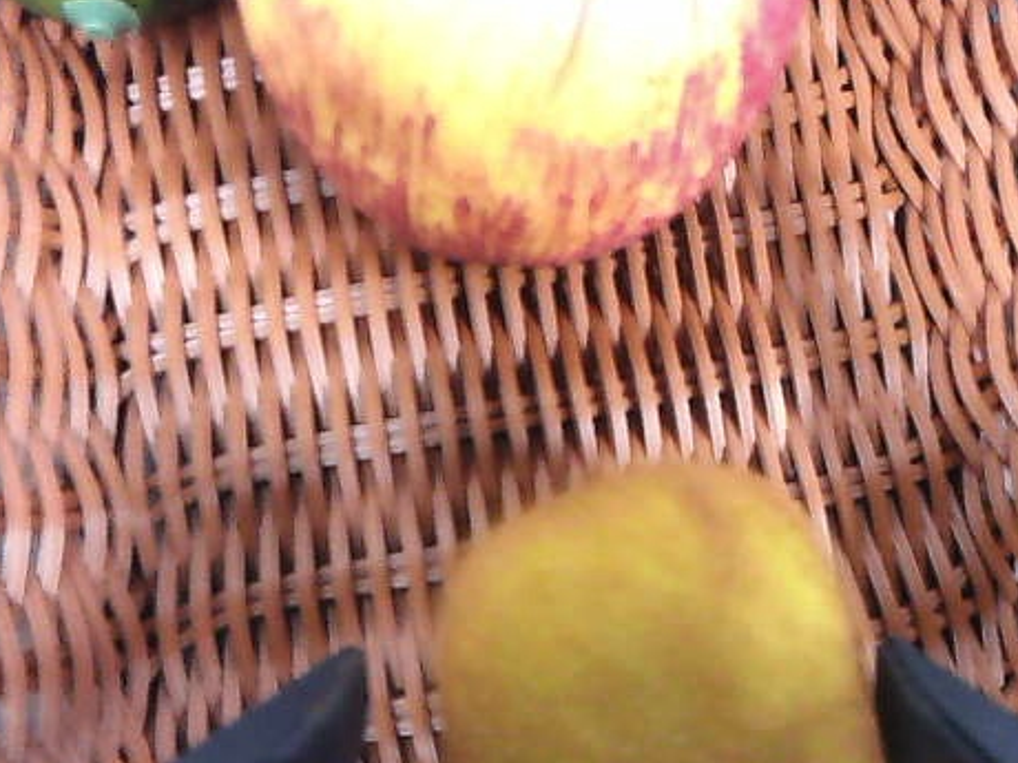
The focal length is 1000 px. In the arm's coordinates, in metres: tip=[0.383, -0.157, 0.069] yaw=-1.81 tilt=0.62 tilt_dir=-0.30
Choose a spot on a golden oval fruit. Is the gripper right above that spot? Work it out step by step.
Golden oval fruit: at (662, 717)
Where the gripper would land: (633, 671)
Gap right in the picture: about 0.002 m
Gap up in the picture: about -0.006 m
Picture right, in the arm's axes = (cos(yaw), sin(yaw)) = (cos(-1.81), sin(-1.81)) = (-0.237, -0.972)
Picture up, in the arm's axes = (-sin(yaw), cos(yaw)) = (0.972, -0.237)
Move = gap right * picture right + gap up * picture up = 0.002 * (-0.237, -0.972) + (-0.006) * (0.972, -0.237) = (-0.006, -0.001) m
Target = tip + move = (0.383, -0.157) + (-0.006, -0.001) = (0.377, -0.158) m
Length of the move = sqrt((-0.006)^2 + (-0.001)^2) = 0.006 m
Lined up (within 0.02 m)? 0.006 < 0.02, so yes
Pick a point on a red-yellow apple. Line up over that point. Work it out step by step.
Red-yellow apple: at (521, 56)
Where the gripper would land: (633, 671)
Gap right in the picture: about -0.013 m
Gap up in the picture: about 0.061 m
Picture right, in the arm's axes = (cos(yaw), sin(yaw)) = (cos(-1.81), sin(-1.81)) = (-0.237, -0.972)
Picture up, in the arm's axes = (-sin(yaw), cos(yaw)) = (0.972, -0.237)
Move = gap right * picture right + gap up * picture up = -0.013 * (-0.237, -0.972) + 0.061 * (0.972, -0.237) = (0.062, -0.002) m
Target = tip + move = (0.383, -0.157) + (0.062, -0.002) = (0.445, -0.159) m
Length of the move = sqrt(0.062^2 + (-0.002)^2) = 0.062 m
Lined up before moving (within 0.02 m)? 0.062 >= 0.02, so no
